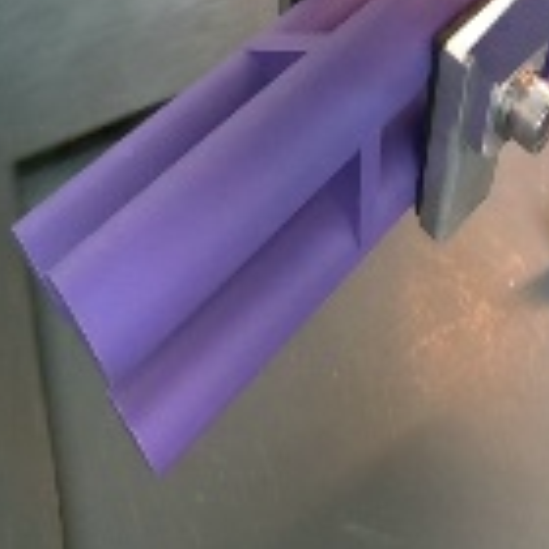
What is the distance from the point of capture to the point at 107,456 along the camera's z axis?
227mm

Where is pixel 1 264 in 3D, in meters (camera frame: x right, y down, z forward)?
(-0.105, -0.003, 0.251)

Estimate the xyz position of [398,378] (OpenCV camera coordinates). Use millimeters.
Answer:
(47, 29, 229)

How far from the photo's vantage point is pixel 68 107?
0.29 m

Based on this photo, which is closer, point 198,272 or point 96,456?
point 198,272

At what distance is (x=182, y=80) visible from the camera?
0.30 metres

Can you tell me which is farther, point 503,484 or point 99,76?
point 99,76

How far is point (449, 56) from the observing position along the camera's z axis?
0.353ft

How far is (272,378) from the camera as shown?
235 millimetres

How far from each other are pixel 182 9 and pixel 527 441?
0.689ft

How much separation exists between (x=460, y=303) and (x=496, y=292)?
0.051ft

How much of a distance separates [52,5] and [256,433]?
0.569 ft

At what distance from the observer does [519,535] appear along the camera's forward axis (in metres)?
0.20

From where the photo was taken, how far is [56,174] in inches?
11.56

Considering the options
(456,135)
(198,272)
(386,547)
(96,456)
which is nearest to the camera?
(198,272)

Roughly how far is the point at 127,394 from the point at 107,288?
0.02 meters

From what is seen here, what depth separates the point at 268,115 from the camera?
0.10 meters

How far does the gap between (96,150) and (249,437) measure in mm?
137

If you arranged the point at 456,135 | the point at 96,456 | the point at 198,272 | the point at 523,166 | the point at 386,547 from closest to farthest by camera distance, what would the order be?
the point at 198,272 < the point at 456,135 < the point at 386,547 < the point at 96,456 < the point at 523,166

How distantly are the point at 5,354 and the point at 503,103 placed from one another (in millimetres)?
189

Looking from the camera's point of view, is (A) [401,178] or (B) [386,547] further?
(B) [386,547]

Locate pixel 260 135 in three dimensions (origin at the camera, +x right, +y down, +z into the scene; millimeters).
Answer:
(-2, -17, 101)

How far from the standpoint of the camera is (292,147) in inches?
4.01
